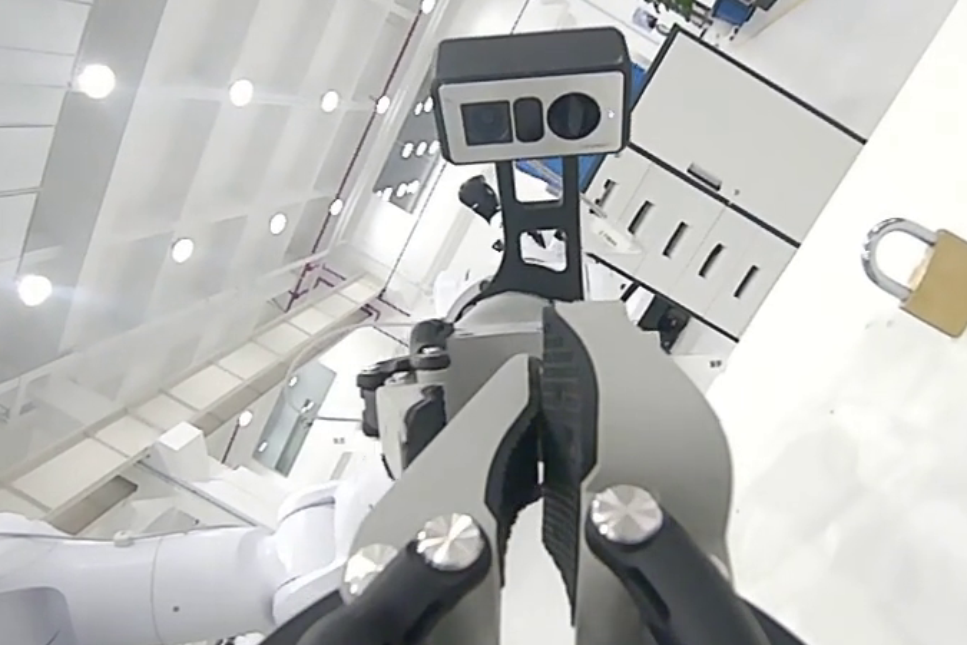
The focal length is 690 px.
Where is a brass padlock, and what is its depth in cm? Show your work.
Location: (949, 284)
Edges: (903, 308), (945, 231)
Span in the image = √((945 − 903)² + (308 − 231)²) = 88 px
Actual span ≈ 3.9 cm
Distance = focal length × actual span / span in the image = 690 × 3.9 / 88 = 30.6 cm
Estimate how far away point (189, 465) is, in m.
5.582
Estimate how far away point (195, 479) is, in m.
5.565
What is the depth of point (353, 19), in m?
6.508
